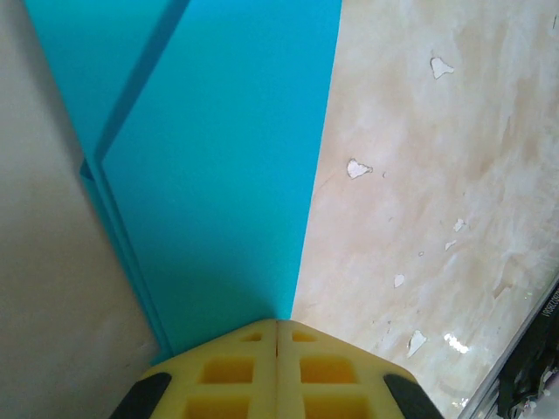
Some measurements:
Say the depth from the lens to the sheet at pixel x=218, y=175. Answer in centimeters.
7.0
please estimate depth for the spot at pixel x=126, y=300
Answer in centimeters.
6.8
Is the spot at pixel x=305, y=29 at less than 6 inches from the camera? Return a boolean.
true
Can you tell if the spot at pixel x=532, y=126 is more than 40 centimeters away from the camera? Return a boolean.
false
